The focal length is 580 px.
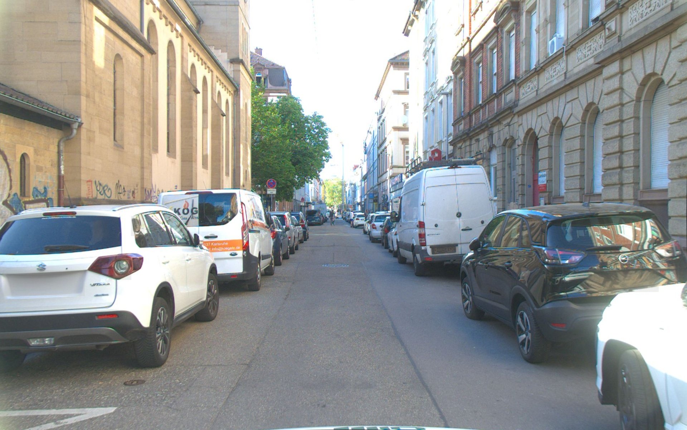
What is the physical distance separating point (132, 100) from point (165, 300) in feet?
42.4

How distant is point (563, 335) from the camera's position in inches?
224

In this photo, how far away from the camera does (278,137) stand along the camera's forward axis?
42.7 m

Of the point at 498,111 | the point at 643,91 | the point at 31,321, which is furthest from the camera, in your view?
the point at 498,111

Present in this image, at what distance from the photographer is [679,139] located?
9.87 metres

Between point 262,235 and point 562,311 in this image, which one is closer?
point 562,311

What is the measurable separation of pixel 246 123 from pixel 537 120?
2593cm

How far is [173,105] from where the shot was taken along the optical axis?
77.3 feet

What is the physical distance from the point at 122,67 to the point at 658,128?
45.5 feet

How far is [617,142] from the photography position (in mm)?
11852

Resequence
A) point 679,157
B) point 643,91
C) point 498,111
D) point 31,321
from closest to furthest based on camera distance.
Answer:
point 31,321
point 679,157
point 643,91
point 498,111

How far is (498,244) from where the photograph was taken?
24.3 feet

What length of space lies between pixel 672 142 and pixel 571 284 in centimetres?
614

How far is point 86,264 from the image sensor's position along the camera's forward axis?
5204 mm

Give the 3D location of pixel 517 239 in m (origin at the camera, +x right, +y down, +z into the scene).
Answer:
(1.97, 0.31, 6.76)

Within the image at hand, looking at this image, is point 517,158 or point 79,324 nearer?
point 79,324

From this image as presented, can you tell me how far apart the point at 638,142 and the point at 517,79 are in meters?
8.04

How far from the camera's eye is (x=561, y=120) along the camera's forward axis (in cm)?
1578

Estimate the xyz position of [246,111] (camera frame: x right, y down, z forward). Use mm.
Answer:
(-7064, -6500, 39659)

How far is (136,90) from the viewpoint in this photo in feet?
57.7

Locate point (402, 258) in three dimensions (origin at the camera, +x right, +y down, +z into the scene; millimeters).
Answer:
(1688, 1441, 18452)

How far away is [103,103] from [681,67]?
518 inches

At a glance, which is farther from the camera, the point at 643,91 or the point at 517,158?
the point at 517,158
